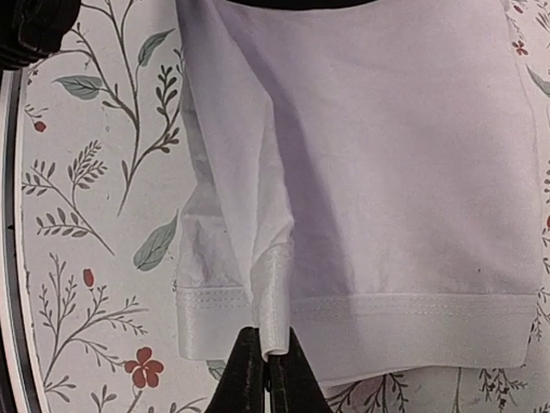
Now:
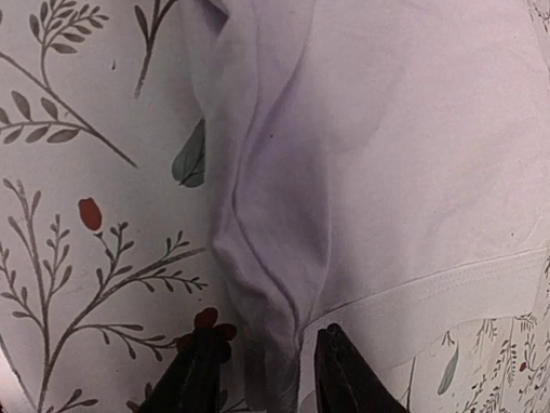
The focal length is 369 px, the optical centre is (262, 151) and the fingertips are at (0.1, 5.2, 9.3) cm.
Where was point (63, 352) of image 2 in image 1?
[63, 351]
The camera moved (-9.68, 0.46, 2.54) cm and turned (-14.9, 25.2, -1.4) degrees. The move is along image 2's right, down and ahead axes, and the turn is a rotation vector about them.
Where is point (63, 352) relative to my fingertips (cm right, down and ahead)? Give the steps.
Match in image 1: (63, 351)
Lens distortion: too large to triangulate
Estimated depth ≈ 7.9 cm
Right of the camera ≈ -5.4 cm
Down from the camera ≈ 5.4 cm
From the fingertips = (right, down, depth) − fingertips = (-5.4, 5.4, 7.9) − (0.1, 5.2, 9.3) = (-5.5, 0.2, -1.4) cm
Would closing now pinch that exact spot? no
